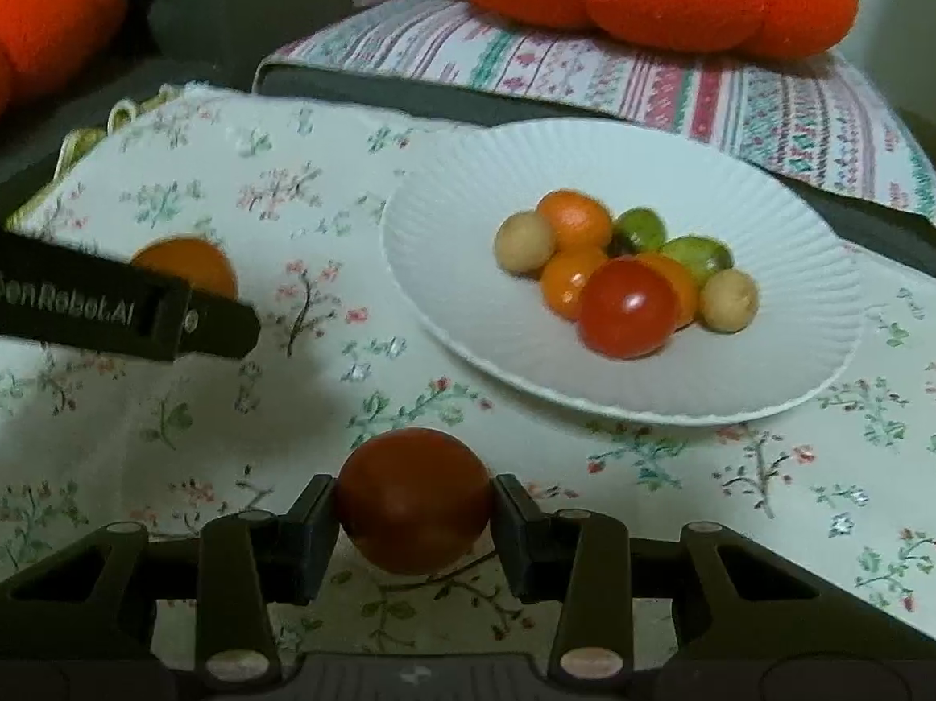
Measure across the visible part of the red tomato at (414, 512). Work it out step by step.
Real span ~ 3.4 cm
Edge pixels: (414, 428), (414, 575)
Span in pixels = 575 - 428 = 147 px
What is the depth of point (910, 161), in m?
0.281
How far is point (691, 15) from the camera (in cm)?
30.5
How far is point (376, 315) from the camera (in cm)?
26.6
